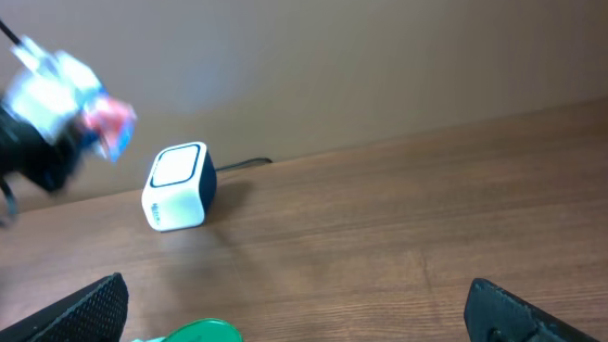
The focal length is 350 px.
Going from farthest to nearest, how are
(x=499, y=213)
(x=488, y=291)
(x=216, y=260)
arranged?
(x=216, y=260)
(x=499, y=213)
(x=488, y=291)

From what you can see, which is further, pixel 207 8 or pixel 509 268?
pixel 207 8

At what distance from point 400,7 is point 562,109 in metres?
0.316

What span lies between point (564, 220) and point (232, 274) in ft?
1.151

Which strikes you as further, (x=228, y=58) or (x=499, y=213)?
(x=228, y=58)

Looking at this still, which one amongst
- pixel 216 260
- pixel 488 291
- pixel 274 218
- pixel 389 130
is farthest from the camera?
pixel 389 130

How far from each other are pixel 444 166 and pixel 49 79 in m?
0.481

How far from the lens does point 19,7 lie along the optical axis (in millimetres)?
537

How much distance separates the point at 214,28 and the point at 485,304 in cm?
55.8

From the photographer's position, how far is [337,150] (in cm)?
63.3

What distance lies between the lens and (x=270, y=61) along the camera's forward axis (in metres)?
0.568

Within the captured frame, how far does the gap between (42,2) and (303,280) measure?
0.581 metres

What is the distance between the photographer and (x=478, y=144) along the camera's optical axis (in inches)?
20.98

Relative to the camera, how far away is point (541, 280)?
0.302m

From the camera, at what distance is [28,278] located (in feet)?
1.608

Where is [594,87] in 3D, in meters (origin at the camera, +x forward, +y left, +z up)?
(0.569, -0.468, 0.135)

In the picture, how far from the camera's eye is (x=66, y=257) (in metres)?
0.517

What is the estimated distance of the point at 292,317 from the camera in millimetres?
327

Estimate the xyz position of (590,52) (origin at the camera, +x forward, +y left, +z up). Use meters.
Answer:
(0.545, -0.442, 0.183)

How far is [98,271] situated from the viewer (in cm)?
46.6

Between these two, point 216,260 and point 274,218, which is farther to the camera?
point 274,218

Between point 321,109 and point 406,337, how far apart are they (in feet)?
1.321

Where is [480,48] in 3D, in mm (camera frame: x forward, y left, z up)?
(547, -274, 191)
